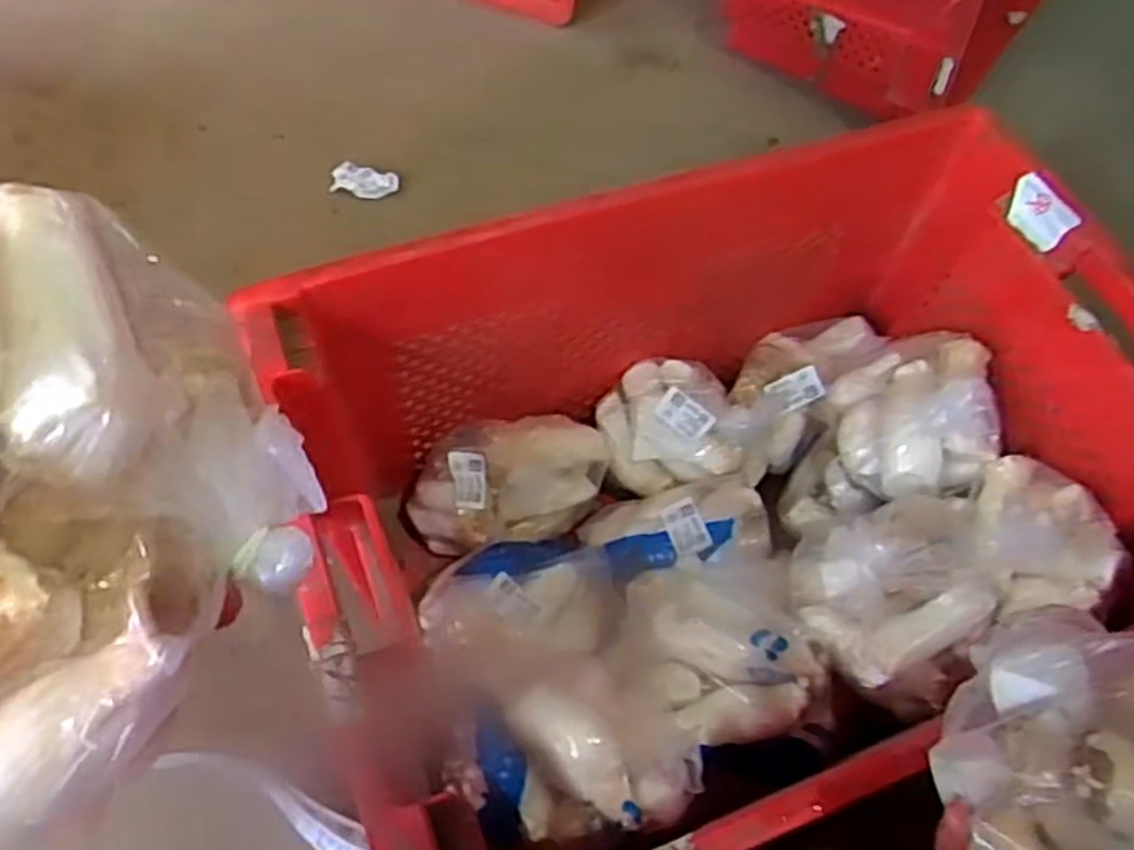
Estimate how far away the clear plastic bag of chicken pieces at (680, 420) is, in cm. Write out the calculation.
Edge pixels: (610, 463), (765, 463)
True span ≈ 14.3 cm
Apparent span = 765 − 610 = 155 px
Focal length ≈ 900 px
Depth = focal length × true span ÷ apparent span = 900 × 14.3 ÷ 155 = 83.0 cm
